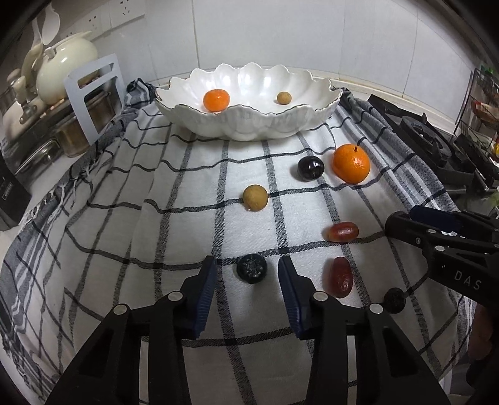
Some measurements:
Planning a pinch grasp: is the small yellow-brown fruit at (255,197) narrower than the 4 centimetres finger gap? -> yes
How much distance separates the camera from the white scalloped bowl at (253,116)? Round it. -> around 17 centimetres
